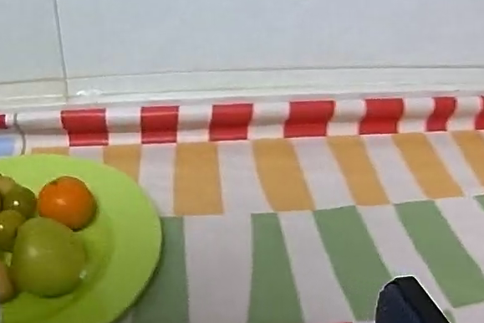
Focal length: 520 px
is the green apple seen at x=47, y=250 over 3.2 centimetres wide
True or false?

true

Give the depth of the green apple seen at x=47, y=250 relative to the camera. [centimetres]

29.8 centimetres or so.

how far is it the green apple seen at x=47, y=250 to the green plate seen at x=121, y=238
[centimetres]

I get 6.6 centimetres.

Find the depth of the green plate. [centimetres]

It's 35.2 centimetres away.

